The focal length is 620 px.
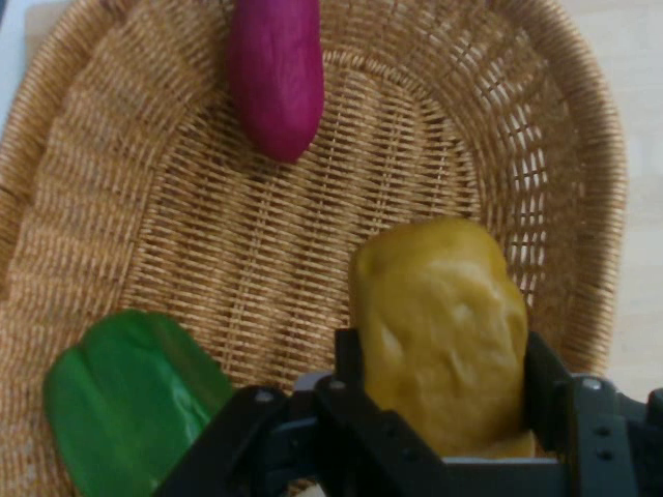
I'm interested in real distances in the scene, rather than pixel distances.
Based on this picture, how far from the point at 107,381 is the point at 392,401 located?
0.155m

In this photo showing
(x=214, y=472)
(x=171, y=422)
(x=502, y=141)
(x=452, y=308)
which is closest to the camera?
(x=214, y=472)

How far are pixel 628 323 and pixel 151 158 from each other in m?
0.262

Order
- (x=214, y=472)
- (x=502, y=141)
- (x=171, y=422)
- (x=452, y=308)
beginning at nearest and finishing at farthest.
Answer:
(x=214, y=472), (x=452, y=308), (x=171, y=422), (x=502, y=141)

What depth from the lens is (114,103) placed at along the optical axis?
0.990ft

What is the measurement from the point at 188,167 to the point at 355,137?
89mm

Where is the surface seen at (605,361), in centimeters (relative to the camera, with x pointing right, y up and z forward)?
(10.6, -4.4, 24.6)

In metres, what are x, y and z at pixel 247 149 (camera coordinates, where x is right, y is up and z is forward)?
(-0.044, 0.051, 0.327)

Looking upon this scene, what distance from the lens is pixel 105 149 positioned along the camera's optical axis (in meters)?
0.304

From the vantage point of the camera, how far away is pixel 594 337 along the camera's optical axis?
24.8cm

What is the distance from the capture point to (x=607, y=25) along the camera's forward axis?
34.4cm

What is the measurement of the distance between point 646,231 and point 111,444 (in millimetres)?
283

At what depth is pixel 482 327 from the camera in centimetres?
15.4

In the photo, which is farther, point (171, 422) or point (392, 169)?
point (392, 169)

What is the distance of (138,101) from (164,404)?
148 millimetres

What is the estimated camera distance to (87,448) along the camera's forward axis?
0.257m

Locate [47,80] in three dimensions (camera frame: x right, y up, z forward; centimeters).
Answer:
(-12.3, 7.2, 27.2)

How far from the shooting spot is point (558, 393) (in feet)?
0.458

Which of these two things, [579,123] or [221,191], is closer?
[579,123]

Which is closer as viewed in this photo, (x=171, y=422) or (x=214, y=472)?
(x=214, y=472)

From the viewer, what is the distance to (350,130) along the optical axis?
32.7cm

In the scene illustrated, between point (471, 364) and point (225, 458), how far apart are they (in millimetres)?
69

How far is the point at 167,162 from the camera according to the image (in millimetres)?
323
